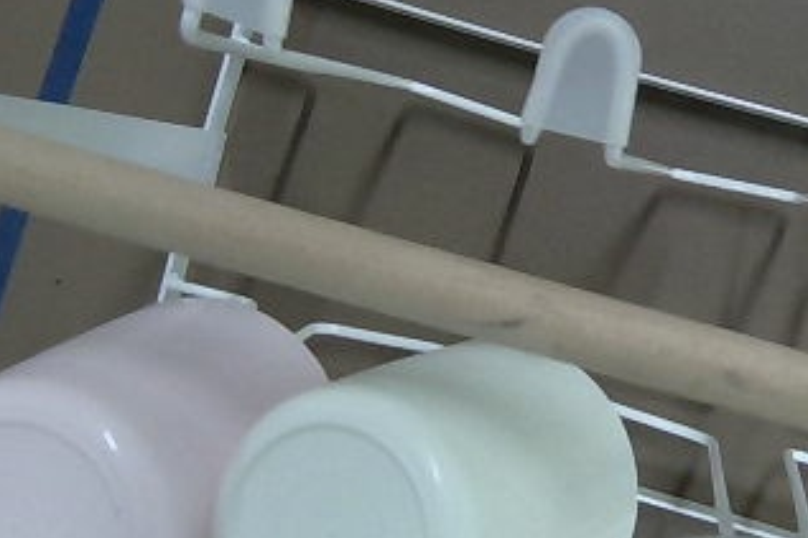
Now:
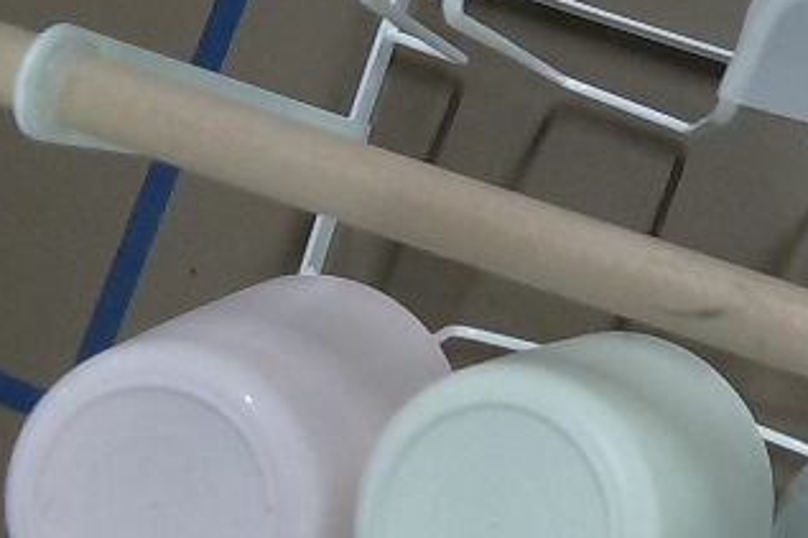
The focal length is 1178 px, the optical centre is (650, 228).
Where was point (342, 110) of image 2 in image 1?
[197, 122]
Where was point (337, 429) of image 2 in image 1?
[186, 440]
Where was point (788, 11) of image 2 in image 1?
[580, 44]
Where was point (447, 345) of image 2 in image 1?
[311, 341]
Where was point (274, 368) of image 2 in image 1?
[123, 387]
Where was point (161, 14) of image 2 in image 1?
[12, 31]
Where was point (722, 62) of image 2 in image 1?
hidden
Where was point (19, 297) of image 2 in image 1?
out of view
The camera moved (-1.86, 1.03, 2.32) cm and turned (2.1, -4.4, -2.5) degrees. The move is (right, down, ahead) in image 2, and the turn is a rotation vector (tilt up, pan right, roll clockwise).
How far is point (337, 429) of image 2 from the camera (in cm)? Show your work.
In image 1: (186, 440)
Lens distortion: small
Corrected for the turn = (186, 440) rotated by (-2.1, 4.4, 2.5) degrees = (275, 460)
Shift in x = 275 − 337 = -62 px
Pixels from centre = 275 − 650 = -375 px
Depth = (focal length × move right − pixels from centre × move ahead) ÷ shift = (1178 × (-1.86) − (-375) × 2.32) ÷ (-62) = (-2191.08 − (-870)) ÷ (-62) = -1321.08 ÷ (-62) = 21.3 cm
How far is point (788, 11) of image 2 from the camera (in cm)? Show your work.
In image 1: (580, 44)
Lens distortion: small
Corrected for the turn = (580, 44) rotated by (-2.1, 4.4, 2.5) degrees = (678, 87)
Shift in x = 678 − 788 = -110 px
Pixels from centre = 678 − 650 = 28 px
Depth = (focal length × move right − pixels from centre × move ahead) ÷ shift = (1178 × (-1.86) − 28 × 2.32) ÷ (-110) = (-2191.08 − 64.96) ÷ (-110) = -2256.04 ÷ (-110) = 20.5 cm
